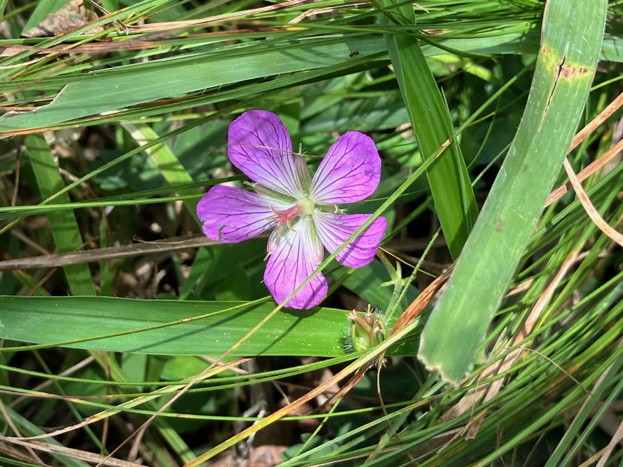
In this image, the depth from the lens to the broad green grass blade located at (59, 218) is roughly 147 mm.
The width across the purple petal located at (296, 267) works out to 11 mm.
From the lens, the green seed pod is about 126 mm away.
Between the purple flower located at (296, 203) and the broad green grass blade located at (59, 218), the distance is 48 mm.
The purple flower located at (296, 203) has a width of 33 mm.
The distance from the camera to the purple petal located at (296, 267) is 135 mm.
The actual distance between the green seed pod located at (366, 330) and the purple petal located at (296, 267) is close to 18 mm.
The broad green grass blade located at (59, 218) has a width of 5 mm.
